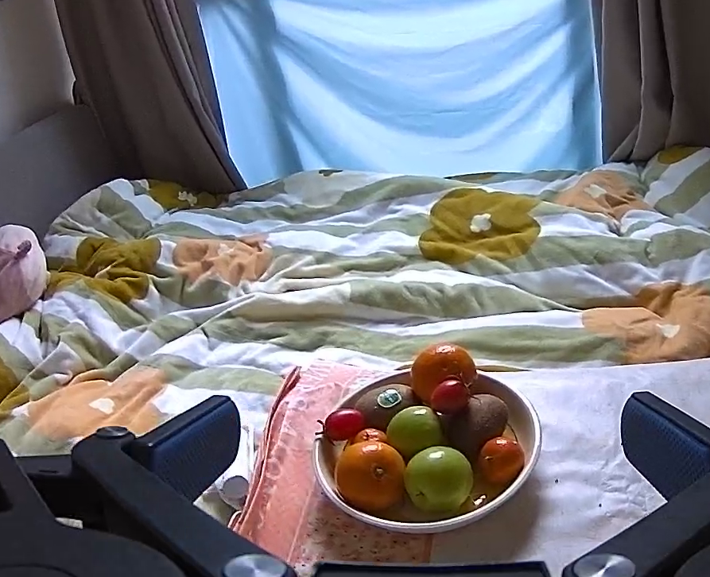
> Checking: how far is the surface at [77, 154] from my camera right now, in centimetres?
Somewhere near 156.7 centimetres.
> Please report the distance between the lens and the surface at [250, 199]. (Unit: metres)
About 1.661 metres.
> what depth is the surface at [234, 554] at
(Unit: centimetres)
Around 6.7 centimetres.
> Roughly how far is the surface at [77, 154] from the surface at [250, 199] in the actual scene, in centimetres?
The distance is about 54.3 centimetres.
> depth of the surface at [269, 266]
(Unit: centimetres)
It's roughly 125.9 centimetres from the lens.
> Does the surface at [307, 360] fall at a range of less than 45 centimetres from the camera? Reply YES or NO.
NO.
